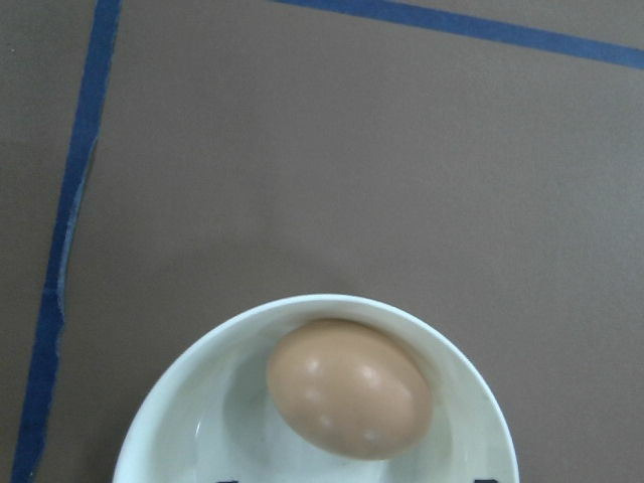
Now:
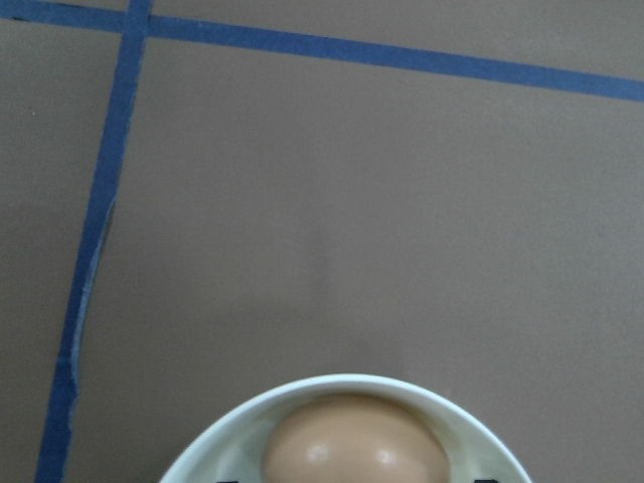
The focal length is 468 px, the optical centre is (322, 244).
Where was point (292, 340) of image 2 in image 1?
[271, 275]
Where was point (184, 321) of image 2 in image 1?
[168, 256]
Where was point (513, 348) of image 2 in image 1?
[476, 285]
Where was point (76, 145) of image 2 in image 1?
[58, 83]
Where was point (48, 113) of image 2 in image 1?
[29, 50]
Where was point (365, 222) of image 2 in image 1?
[342, 166]
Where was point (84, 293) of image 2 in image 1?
[68, 228]
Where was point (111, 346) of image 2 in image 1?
[96, 279]
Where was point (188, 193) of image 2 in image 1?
[171, 134]
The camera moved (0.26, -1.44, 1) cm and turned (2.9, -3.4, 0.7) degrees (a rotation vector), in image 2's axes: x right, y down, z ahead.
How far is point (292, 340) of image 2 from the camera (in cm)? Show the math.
Same point in image 1: (271, 275)
Lens distortion: small
Without the rotation = (271, 275) rotated by (-2.9, 3.4, -0.7) degrees = (299, 299)
Disparity in y = 299 − 340 = -41 px
Pixels from centre = 299 − 244 = 55 px
Depth = (focal length × move down − pixels from centre × move ahead) ÷ disparity = (468 × (-1.44) − 55 × 1) ÷ (-41) = (-673.92 − 55) ÷ (-41) = -728.92 ÷ (-41) = 17.8 cm
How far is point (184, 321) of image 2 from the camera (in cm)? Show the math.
Same point in image 1: (168, 256)
Lens distortion: small
Without the rotation = (168, 256) rotated by (-2.9, 3.4, -0.7) degrees = (198, 281)
Disparity in y = 281 − 321 = -40 px
Pixels from centre = 281 − 244 = 37 px
Depth = (focal length × move down − pixels from centre × move ahead) ÷ disparity = (468 × (-1.44) − 37 × 1) ÷ (-40) = (-673.92 − 37) ÷ (-40) = -710.92 ÷ (-40) = 17.8 cm
